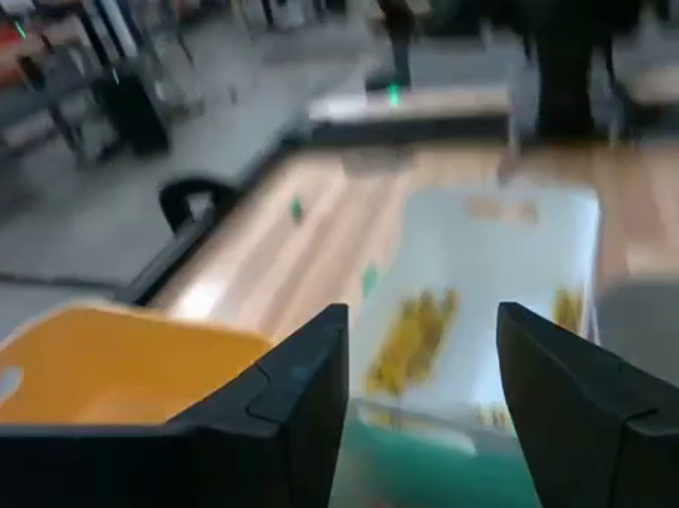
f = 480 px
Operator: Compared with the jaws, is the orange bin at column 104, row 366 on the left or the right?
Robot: left
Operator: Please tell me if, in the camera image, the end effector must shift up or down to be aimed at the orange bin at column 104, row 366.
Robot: down
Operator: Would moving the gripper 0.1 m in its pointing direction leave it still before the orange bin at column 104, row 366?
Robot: yep
